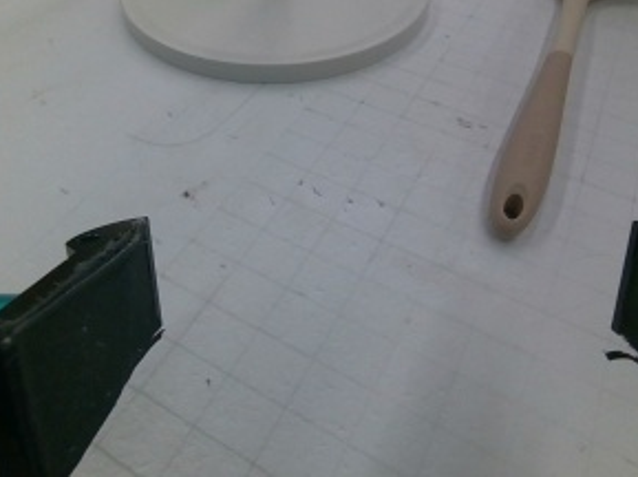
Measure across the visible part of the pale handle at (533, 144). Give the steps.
Physical size ~ 2.2 cm
Edges: (508, 137), (554, 150)
Size in the image = sqrt((554 - 508)**2 + (150 - 137)**2) = 48 px
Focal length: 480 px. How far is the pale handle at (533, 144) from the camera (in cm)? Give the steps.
Distance from the camera = focal length * physical size / size in the image = 480 * 2.2 / 48 = 22.0 cm
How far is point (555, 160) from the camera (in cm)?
24.3
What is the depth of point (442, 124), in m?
0.257
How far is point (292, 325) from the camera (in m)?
0.180
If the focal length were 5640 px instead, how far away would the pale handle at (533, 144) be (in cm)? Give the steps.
Distance from the camera = focal length * physical size / size in the image = 5640 * 2.2 / 48 = 258.5 cm
